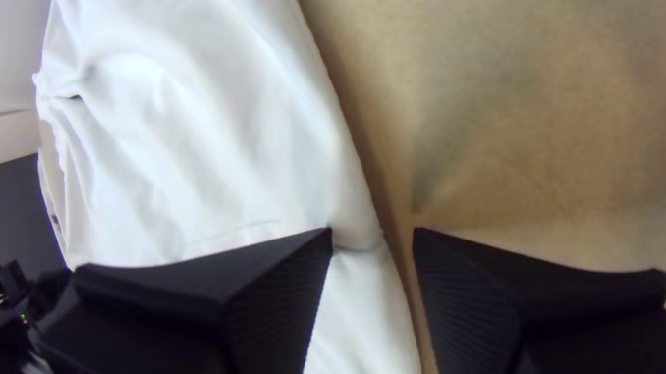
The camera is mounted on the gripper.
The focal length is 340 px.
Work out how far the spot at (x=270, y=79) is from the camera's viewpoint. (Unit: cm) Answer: 12.5 centimeters
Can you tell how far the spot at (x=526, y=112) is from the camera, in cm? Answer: 9.0 centimeters
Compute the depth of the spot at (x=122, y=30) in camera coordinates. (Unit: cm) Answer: 17.8 centimeters
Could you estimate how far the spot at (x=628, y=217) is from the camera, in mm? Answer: 80 millimeters
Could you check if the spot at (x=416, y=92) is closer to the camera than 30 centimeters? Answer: Yes
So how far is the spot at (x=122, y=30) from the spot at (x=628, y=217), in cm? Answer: 28.5 centimeters
